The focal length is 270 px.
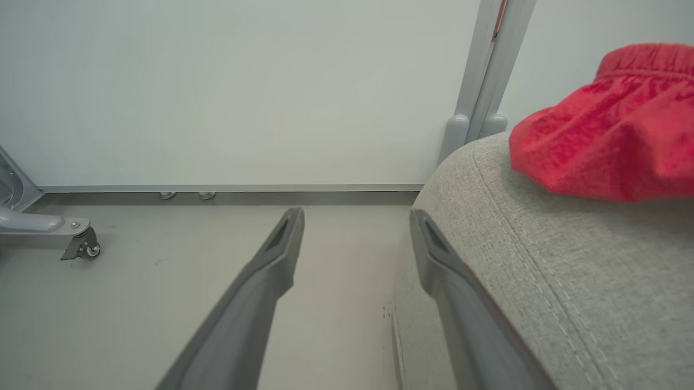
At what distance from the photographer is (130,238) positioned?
0.621 metres

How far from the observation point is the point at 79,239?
0.551m

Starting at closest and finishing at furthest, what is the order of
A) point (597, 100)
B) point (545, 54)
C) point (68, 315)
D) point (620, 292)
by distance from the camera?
point (620, 292) → point (597, 100) → point (545, 54) → point (68, 315)

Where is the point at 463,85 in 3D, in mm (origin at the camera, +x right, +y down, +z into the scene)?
(189, -215, 436)

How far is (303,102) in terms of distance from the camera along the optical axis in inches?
18.42

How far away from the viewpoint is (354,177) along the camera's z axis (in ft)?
1.824

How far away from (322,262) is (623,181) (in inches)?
18.11

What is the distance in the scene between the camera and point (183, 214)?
67.2 centimetres

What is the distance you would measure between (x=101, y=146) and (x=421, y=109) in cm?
63.8

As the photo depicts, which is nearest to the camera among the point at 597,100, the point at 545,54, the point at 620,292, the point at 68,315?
the point at 620,292

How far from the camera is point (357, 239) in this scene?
22.51 inches

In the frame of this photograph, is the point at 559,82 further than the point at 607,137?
Yes

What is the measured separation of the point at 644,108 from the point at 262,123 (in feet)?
1.623

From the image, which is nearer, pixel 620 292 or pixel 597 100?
pixel 620 292

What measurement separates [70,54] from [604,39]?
2.815 feet

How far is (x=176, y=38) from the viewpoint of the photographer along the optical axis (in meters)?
0.411

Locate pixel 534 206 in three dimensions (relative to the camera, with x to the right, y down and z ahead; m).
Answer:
(0.113, -0.006, 0.161)

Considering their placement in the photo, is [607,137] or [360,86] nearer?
[607,137]

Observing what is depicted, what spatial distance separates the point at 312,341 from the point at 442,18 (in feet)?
1.697

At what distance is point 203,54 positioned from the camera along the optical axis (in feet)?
1.396

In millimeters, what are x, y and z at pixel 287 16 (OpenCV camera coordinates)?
(-89, -296, 391)

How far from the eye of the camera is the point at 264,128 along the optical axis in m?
0.501
